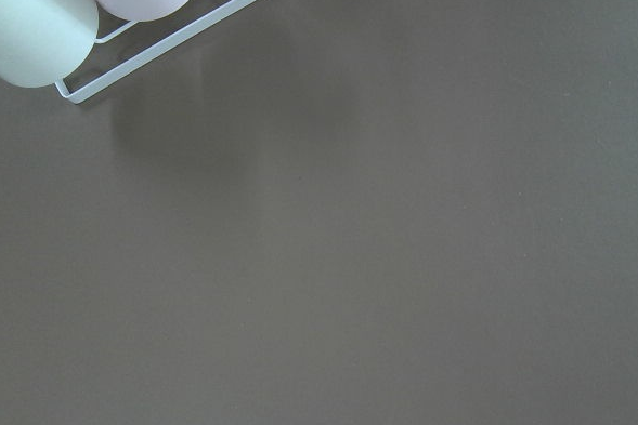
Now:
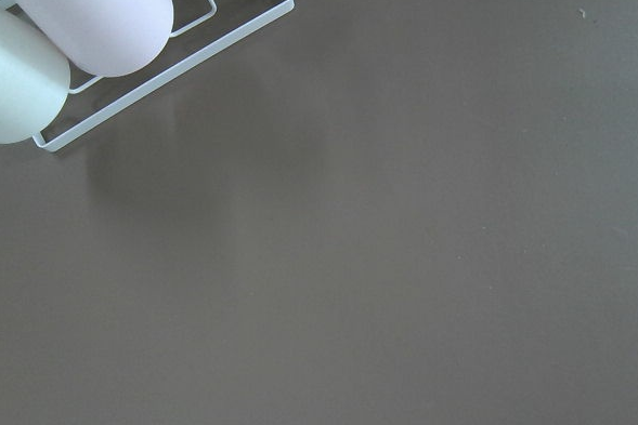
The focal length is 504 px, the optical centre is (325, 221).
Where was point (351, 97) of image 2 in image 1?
[385, 55]
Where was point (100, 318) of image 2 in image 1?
[121, 274]
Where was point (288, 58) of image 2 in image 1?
[320, 13]
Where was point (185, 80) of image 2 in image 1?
[213, 33]
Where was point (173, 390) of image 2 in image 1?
[194, 349]
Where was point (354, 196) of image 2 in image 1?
[385, 157]
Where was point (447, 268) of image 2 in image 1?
[479, 235]
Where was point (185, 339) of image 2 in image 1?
[207, 297]
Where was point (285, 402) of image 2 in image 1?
[307, 365]
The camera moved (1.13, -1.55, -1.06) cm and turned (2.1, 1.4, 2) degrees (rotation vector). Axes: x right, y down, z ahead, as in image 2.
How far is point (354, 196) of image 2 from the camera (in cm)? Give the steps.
In image 1: (385, 157)
Lens distortion: small
With the camera's turn undone = (385, 157) rotated by (-2.1, -1.4, -2) degrees = (370, 174)
Disparity in y = 174 - 196 = -22 px
Pixels from centre = 174 - 221 = -47 px
Depth = (focal length * move down - pixels from centre * move ahead) / disparity = (504 * (-1.55) - (-47) * (-1.06)) / (-22) = (-781.2 - 49.82) / (-22) = -831.02 / (-22) = 37.8 cm
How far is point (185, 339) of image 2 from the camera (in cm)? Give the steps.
In image 1: (207, 297)
Lens distortion: small
With the camera's turn undone = (207, 297) rotated by (-2.1, -1.4, -2) degrees = (196, 321)
Disparity in y = 321 - 339 = -18 px
Pixels from centre = 321 - 221 = 100 px
Depth = (focal length * move down - pixels from centre * move ahead) / disparity = (504 * (-1.55) - 100 * (-1.06)) / (-18) = (-781.2 - (-106)) / (-18) = -675.2 / (-18) = 37.5 cm
